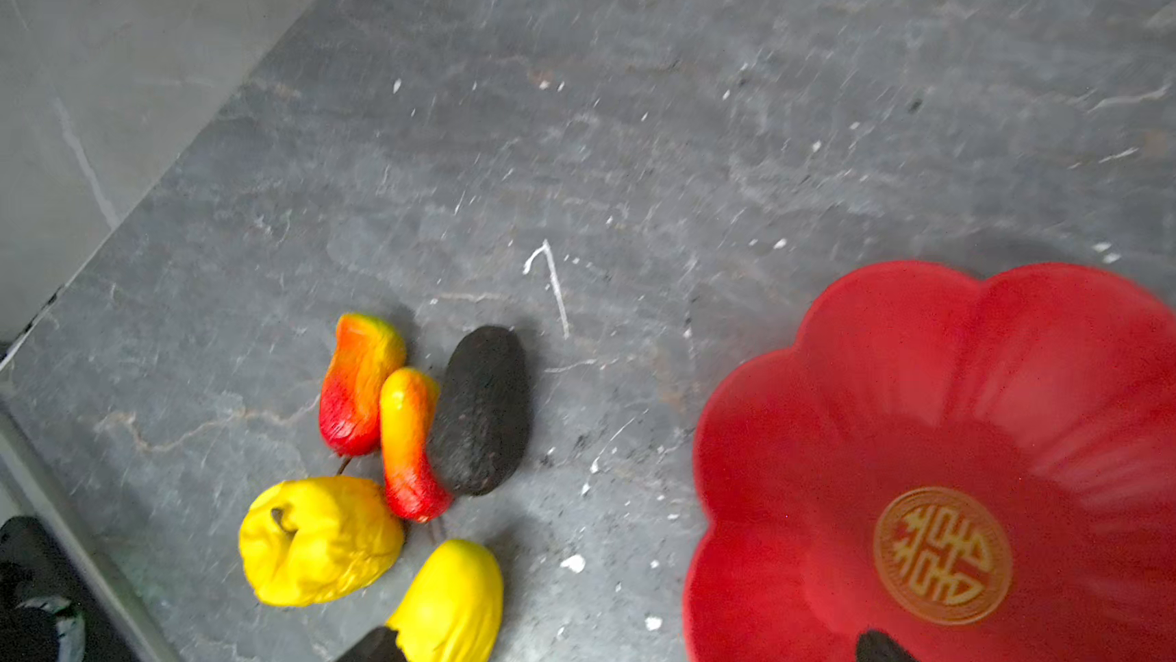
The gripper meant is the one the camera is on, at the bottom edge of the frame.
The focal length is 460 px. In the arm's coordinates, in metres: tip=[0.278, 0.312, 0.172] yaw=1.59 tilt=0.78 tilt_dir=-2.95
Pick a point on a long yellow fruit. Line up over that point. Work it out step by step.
Long yellow fruit: at (445, 621)
Going straight down, the gripper lands at: (685, 578)
Offset right in the image ≈ -0.113 m
Offset up in the image ≈ -0.016 m
Image right, in the arm's axes = (cos(yaw), sin(yaw)) = (cos(1.59), sin(1.59)) = (-0.019, 1.000)
Image up, in the arm's axes = (-sin(yaw), cos(yaw)) = (-1.000, -0.019)
Move = offset right × image right + offset up × image up = -0.113 × (-0.019, 1.000) + (-0.016) × (-1.000, -0.019) = (0.018, -0.113) m
Goal = tip + move = (0.278, 0.312) + (0.018, -0.113) = (0.296, 0.199) m
Length of the move = √(0.018² + (-0.113)²) = 0.114 m
Lined up to begin with (within 0.02 m)? 0.114 ≥ 0.02, so no
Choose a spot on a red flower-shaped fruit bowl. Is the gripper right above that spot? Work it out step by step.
Red flower-shaped fruit bowl: at (993, 476)
Going straight down, the gripper lands at: (685, 578)
Offset right in the image ≈ 0.155 m
Offset up in the image ≈ 0.046 m
Image right, in the arm's axes = (cos(yaw), sin(yaw)) = (cos(1.59), sin(1.59)) = (-0.019, 1.000)
Image up, in the arm's axes = (-sin(yaw), cos(yaw)) = (-1.000, -0.019)
Move = offset right × image right + offset up × image up = 0.155 × (-0.019, 1.000) + 0.046 × (-1.000, -0.019) = (-0.049, 0.154) m
Goal = tip + move = (0.278, 0.312) + (-0.049, 0.154) = (0.229, 0.466) m
Length of the move = √((-0.049)² + 0.154²) = 0.162 m
Lined up (within 0.02 m)? 0.162 ≥ 0.02, so no
